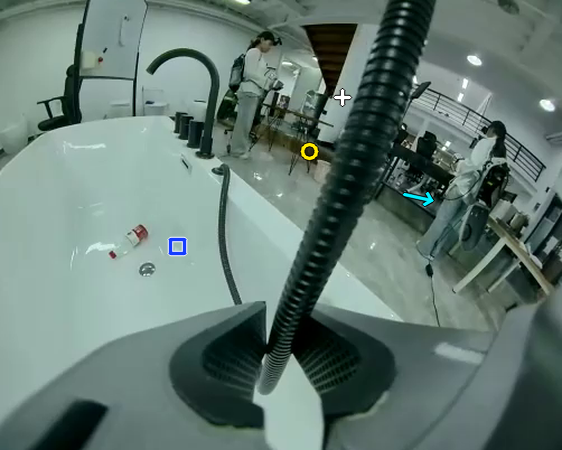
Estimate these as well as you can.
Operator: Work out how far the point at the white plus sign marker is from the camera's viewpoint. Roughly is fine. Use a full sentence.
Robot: The distance between the lens and the point at the white plus sign marker is 2.5 meters.
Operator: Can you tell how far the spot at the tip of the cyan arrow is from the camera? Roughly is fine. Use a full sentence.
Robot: The camera sees the spot at the tip of the cyan arrow at a depth of 1.8 meters.
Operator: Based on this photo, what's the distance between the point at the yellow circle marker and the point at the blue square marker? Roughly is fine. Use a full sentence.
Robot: A string stretched from the point at the yellow circle marker to the point at the blue square marker would measure 2.9 meters.
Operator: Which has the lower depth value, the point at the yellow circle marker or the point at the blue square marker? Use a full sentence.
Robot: Between the point at the yellow circle marker and the point at the blue square marker, the lens is nearest to the point at the blue square marker.
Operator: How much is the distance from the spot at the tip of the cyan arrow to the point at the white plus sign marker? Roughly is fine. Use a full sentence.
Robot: From the spot at the tip of the cyan arrow to the point at the white plus sign marker it is 2.2 meters.
